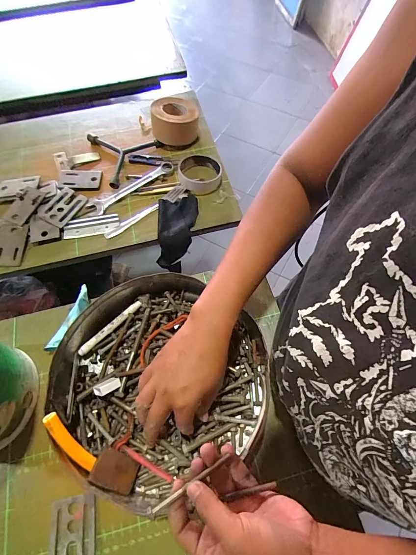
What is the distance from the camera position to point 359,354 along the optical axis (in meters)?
0.219

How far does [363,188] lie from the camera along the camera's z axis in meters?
0.225

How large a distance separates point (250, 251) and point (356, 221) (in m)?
0.140

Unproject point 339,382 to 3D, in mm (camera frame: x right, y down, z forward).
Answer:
(110, 87, 239)

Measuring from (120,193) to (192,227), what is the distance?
0.157 metres

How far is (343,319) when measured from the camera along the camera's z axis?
0.761ft

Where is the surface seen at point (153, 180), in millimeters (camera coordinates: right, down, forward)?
(-107, -191, 562)

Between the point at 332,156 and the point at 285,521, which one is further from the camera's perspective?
the point at 332,156

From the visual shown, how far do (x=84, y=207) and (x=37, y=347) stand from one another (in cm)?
25.8

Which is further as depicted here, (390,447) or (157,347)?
(157,347)

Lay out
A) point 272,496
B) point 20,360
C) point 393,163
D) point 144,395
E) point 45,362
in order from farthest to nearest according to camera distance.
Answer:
1. point 45,362
2. point 20,360
3. point 144,395
4. point 272,496
5. point 393,163

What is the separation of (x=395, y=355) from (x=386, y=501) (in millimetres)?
133

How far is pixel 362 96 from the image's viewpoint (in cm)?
27.4

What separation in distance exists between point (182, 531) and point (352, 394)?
0.615 ft

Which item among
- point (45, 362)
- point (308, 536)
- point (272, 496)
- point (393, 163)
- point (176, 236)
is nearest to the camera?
point (393, 163)

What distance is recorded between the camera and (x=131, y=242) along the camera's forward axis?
0.510m

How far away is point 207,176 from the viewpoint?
0.582 meters

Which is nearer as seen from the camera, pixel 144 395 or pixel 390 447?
pixel 390 447

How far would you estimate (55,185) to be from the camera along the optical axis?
55.1 centimetres

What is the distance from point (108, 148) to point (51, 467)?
1.830ft

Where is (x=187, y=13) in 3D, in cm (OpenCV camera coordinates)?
(-14.4, -186.1, 202.6)

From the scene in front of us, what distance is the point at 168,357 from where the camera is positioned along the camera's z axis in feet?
1.067

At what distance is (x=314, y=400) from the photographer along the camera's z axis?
0.266 m
